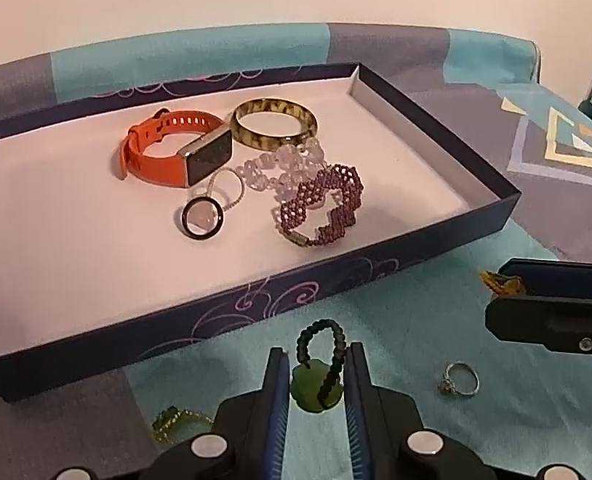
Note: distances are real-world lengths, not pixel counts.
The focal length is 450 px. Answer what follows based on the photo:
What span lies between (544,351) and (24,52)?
413 millimetres

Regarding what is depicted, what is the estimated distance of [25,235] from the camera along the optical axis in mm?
213

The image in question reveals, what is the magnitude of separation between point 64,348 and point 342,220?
0.533ft

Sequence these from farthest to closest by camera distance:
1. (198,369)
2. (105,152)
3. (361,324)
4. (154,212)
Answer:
(105,152) > (154,212) > (361,324) > (198,369)

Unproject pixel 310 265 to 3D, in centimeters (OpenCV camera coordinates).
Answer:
(0.6, 1.1, 18.8)

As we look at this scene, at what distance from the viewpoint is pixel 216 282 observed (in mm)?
212

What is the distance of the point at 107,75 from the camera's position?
0.317 m

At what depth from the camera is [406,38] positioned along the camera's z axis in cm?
44.3

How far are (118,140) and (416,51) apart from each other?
1.118 ft

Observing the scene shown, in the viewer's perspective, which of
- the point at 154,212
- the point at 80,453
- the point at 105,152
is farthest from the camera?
the point at 105,152

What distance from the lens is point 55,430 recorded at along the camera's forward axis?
14.7 cm

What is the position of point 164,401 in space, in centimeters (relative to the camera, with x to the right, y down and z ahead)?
(-5.3, 6.4, 16.6)

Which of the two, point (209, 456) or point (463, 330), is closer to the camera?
point (209, 456)

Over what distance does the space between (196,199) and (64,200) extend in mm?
83

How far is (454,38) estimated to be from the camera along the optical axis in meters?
0.474

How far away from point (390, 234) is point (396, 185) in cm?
5.0

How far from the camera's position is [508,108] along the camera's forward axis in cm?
41.7

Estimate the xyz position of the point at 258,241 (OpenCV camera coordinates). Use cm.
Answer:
(-2.0, 0.1, 23.4)

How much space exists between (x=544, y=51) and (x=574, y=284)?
620 millimetres

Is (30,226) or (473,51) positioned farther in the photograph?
(473,51)

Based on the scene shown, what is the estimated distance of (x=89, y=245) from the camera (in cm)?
21.6

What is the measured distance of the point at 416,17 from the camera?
0.450 meters
